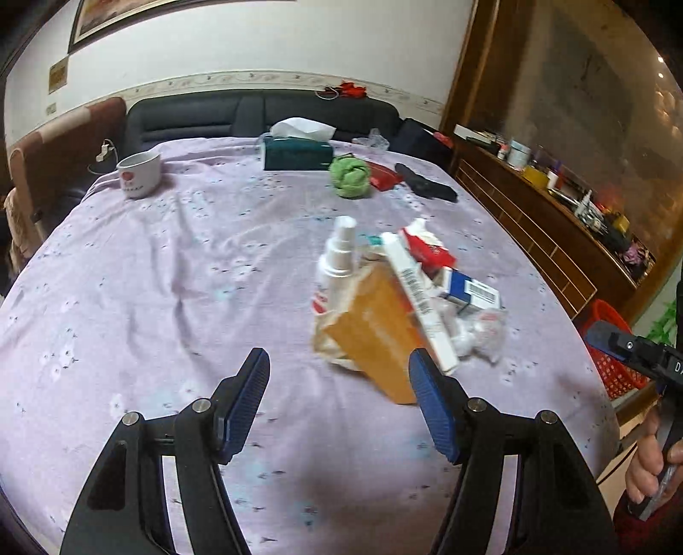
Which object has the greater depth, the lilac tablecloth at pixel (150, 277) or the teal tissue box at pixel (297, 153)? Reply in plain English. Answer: In this photo, of the lilac tablecloth at pixel (150, 277) and the teal tissue box at pixel (297, 153), the more distant one is the teal tissue box.
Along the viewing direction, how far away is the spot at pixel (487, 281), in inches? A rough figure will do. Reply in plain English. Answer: Seen from the camera, the spot at pixel (487, 281) lies at a depth of 13 in.
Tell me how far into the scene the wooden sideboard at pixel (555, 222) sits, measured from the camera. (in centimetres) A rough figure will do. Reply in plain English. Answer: From the lens, the wooden sideboard at pixel (555, 222) is about 63 cm away.
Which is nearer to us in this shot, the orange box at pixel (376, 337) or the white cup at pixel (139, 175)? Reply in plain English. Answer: Looking at the orange box at pixel (376, 337) and the white cup at pixel (139, 175), the camera sits closer to the orange box.
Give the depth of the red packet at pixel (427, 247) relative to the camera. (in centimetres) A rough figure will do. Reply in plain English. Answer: The camera sees the red packet at pixel (427, 247) at a depth of 28 cm.
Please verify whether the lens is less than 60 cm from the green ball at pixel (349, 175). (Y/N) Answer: Y
